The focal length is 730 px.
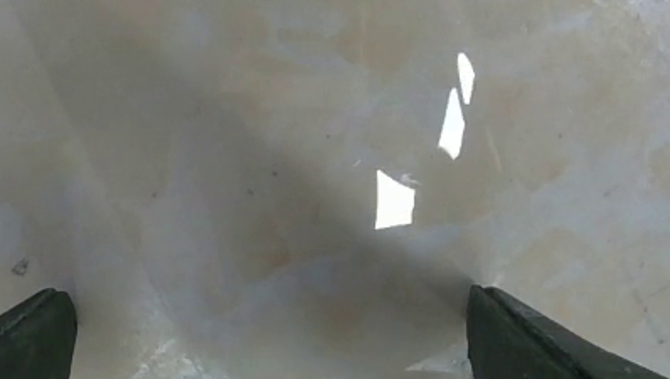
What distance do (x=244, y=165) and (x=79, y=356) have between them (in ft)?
0.182

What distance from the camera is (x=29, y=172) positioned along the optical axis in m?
0.142

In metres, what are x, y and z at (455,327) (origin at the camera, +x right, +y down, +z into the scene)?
(0.025, 0.029, 0.156)

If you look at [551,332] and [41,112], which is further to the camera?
[41,112]

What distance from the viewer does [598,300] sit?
0.514 ft

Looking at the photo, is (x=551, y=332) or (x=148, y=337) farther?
(x=148, y=337)

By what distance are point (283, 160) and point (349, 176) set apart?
0.044ft

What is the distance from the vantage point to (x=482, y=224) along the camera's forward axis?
151mm

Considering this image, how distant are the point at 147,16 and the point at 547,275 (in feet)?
0.316

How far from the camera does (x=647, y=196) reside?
152 mm

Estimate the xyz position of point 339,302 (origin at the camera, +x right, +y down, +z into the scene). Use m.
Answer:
(0.001, 0.024, 0.153)

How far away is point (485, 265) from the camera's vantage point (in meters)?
0.153

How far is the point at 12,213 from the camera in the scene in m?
0.144

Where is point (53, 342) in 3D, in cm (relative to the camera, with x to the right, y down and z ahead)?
(-5.3, 2.9, 13.0)

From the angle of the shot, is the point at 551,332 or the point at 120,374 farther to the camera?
the point at 120,374

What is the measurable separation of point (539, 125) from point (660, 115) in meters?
0.024

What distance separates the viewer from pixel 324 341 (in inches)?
6.10

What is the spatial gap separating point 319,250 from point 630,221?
0.209 feet

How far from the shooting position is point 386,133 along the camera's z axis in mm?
146

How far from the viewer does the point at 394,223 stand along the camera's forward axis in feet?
0.492

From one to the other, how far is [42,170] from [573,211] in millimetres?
108
